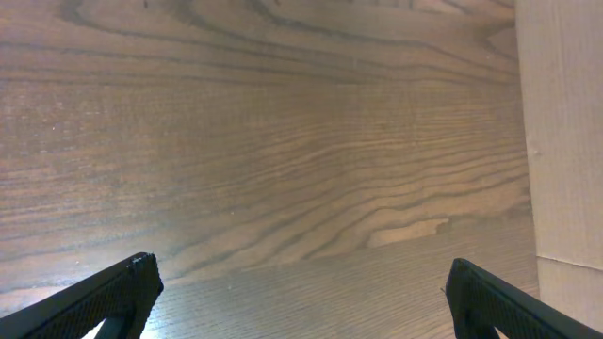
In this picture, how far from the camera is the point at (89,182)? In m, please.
0.270 m.

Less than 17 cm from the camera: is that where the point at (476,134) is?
No.

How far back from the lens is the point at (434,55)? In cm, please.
39.2 cm.

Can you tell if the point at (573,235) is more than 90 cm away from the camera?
No.

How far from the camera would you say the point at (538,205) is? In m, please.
0.434 m.

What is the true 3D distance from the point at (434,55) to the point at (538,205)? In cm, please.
26.5 cm.

